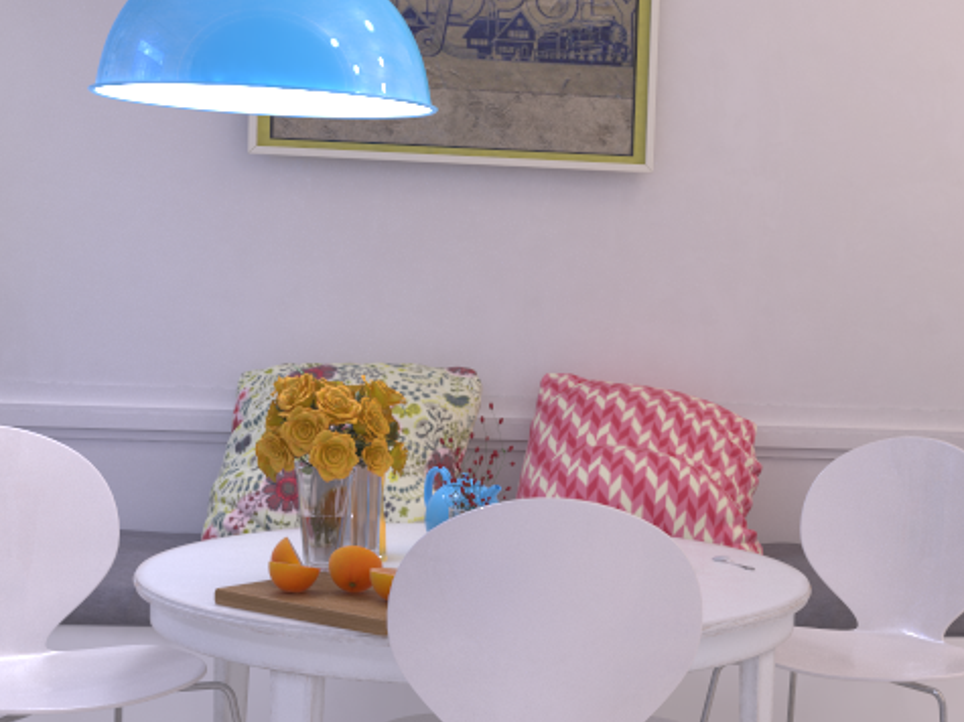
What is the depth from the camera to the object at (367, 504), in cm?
316.9
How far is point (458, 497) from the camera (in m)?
3.189
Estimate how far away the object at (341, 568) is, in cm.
268.6
